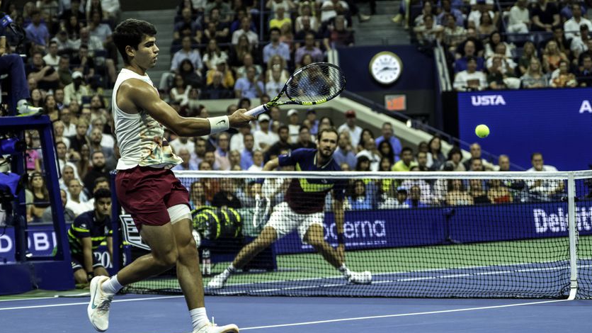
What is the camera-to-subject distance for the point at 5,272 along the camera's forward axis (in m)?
12.5

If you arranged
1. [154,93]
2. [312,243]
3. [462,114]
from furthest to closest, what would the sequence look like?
[462,114]
[312,243]
[154,93]

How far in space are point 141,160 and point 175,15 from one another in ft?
62.5

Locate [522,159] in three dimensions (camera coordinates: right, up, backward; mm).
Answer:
(4413, 145, -21939)

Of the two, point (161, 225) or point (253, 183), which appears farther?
point (253, 183)

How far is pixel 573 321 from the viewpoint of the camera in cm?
948

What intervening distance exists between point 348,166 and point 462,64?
14.5 ft

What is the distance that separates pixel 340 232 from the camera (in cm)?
1322

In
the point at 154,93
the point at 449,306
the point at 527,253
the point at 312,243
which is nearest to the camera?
the point at 154,93

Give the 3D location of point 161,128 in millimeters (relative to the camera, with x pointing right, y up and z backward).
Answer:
(-941, 266, -7883)

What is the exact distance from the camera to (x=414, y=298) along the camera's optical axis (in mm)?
11635

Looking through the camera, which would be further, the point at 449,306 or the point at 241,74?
the point at 241,74

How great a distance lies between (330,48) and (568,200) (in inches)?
486

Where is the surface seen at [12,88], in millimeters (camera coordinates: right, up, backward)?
(-3222, 881, -12749)

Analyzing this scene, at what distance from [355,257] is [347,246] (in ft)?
1.30

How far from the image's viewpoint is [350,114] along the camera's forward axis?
21114 mm

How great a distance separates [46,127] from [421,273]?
4813 millimetres

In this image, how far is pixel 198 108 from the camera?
20.7 meters

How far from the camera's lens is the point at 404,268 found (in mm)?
14496

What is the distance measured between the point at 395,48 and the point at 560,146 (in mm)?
3986

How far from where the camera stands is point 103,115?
20207 mm

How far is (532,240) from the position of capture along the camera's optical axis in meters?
16.4

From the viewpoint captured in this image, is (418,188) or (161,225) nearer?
(161,225)
